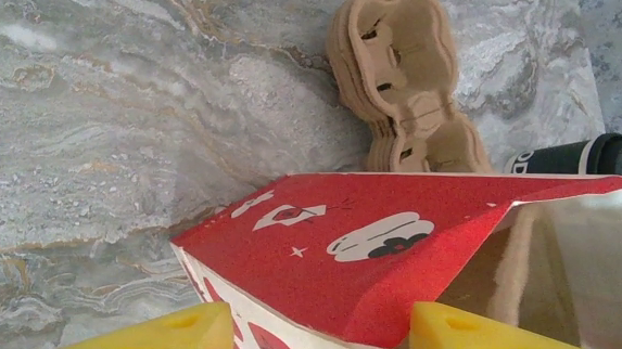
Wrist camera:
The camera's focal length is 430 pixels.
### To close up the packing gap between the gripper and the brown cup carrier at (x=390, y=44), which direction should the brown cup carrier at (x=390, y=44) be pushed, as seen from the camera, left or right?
Left.

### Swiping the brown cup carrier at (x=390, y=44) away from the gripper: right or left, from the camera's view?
Right.

